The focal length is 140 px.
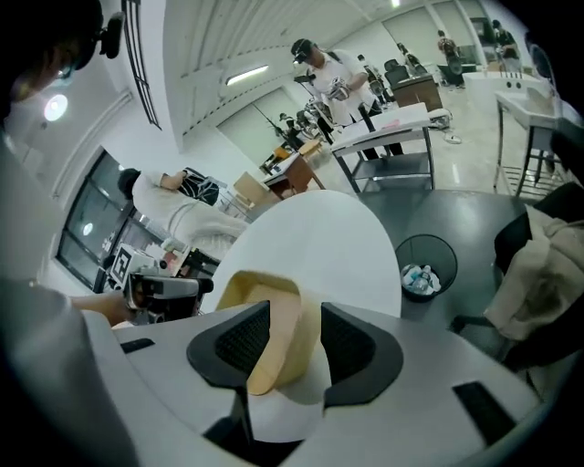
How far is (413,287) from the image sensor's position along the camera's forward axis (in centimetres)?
49.2

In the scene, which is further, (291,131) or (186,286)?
(291,131)

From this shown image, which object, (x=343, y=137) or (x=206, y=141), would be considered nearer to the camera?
(x=343, y=137)

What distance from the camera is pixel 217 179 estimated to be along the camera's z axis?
334.5cm

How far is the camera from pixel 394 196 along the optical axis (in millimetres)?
948

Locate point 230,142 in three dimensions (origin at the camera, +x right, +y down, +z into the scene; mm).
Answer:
(-1799, -2716, 3363)

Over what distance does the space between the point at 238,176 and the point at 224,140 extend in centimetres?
118.3

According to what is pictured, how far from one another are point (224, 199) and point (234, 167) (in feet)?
3.590

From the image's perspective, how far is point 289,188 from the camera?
6.734 ft

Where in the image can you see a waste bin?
[422,262]

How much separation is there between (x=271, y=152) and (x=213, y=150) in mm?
1882

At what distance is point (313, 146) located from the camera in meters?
2.669

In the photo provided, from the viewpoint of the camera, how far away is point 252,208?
148.71 inches

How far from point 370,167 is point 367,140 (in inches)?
14.73

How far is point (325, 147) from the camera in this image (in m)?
3.423

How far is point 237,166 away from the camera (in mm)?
3607

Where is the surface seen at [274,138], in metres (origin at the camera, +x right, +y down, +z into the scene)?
(-0.622, -3.385, 4.158)
